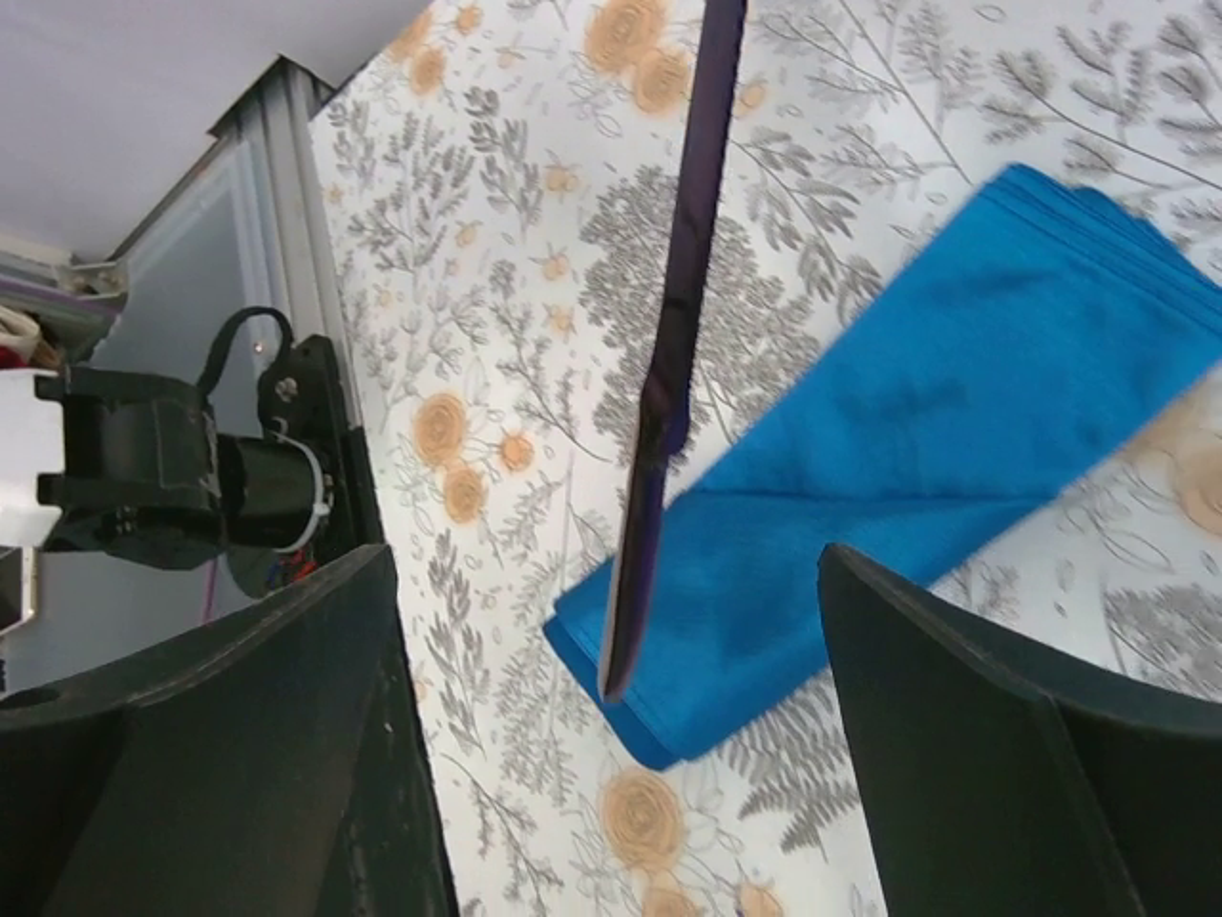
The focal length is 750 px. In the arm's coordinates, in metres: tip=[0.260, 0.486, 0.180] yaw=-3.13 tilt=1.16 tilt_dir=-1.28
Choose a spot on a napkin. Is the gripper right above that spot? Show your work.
Napkin: pixel (1051, 323)
Going straight down, the gripper lands at: (833, 591)
Gap right in the picture ~ 0.080 m
Gap up in the picture ~ 0.081 m
Picture right, in the arm's axes = (cos(yaw), sin(yaw)) = (cos(-3.13), sin(-3.13)) = (-1.000, -0.012)
Picture up, in the arm's axes = (-sin(yaw), cos(yaw)) = (0.012, -1.000)
Move = gap right * picture right + gap up * picture up = 0.080 * (-1.000, -0.012) + 0.081 * (0.012, -1.000) = (-0.079, -0.082) m
New position = tip + move = (0.260, 0.486) + (-0.079, -0.082) = (0.181, 0.404) m
Distance to move = sqrt((-0.079)**2 + (-0.082)**2) = 0.114 m
Lined up (within 0.02 m)? 0.114 >= 0.02, so no
